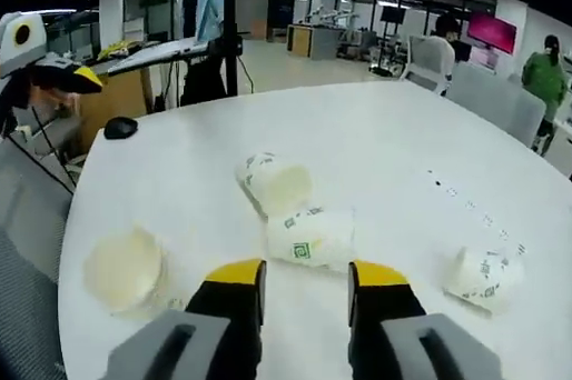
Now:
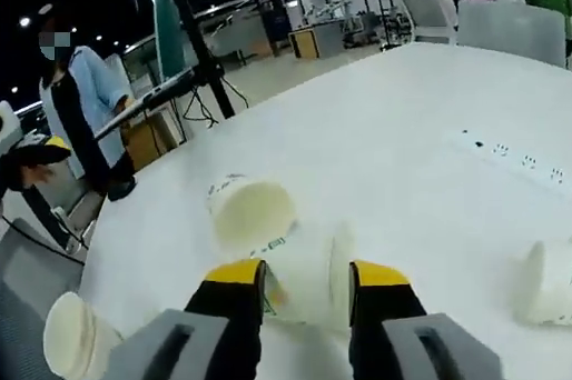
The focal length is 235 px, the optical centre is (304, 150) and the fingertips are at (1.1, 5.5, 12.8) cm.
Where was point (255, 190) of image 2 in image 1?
[294, 171]
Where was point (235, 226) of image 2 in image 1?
[277, 194]
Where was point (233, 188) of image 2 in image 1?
[280, 163]
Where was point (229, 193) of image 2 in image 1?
[278, 166]
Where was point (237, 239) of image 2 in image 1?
[276, 204]
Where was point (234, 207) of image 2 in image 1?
[279, 180]
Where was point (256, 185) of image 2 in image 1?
[298, 166]
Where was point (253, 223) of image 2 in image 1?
[288, 195]
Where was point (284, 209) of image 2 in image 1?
[307, 188]
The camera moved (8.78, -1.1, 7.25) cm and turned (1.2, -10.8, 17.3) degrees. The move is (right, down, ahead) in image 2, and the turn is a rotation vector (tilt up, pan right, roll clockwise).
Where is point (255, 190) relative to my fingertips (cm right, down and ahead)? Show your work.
Match in image 1: (294, 171)
Lens distortion: small
Corrected for the turn = (294, 171) rotated by (-1.2, 10.8, -17.3) degrees = (345, 172)
Disparity in x = 345 − 255 = 90 px
Pixels from centre = 345 − 304 = 41 px
Depth = (focal length × move right − pixels from centre × move ahead) ÷ disparity = (235 × 8.78 − 41 × 7.25) ÷ 90 = (2063.3 − 297.25) ÷ 90 = 1766.05 ÷ 90 = 19.6 cm
Right of the camera ≈ -4.2 cm
Down from the camera ≈ 3.5 cm
Offset = (right, down, depth) − fingertips = (-4.2, 3.5, 19.6) − (1.1, 5.5, 12.8) = (-5.3, -2.0, 6.8) cm
Between the fingers? no
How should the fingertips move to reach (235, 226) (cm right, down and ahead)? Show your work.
Match in image 1: (277, 194)
Lens distortion: small
Corrected for the turn = (277, 194) rotated by (-1.2, 10.8, -17.3) degrees = (336, 199)
Disparity in x = 336 − 235 = 101 px
Pixels from centre = 336 − 304 = 32 px
Depth = (focal length × move right − pixels from centre × move ahead) ÷ disparity = (235 × 8.78 − 32 × 7.25) ÷ 101 = (2063.3 − 232) ÷ 101 = 1831.3 ÷ 101 = 18.1 cm
Right of the camera ≈ -5.7 cm
Down from the camera ≈ 6.3 cm
Offset = (right, down, depth) − fingertips = (-5.7, 6.3, 18.1) − (1.1, 5.5, 12.8) = (-6.8, 0.8, 5.3) cm
Between the fingers? no
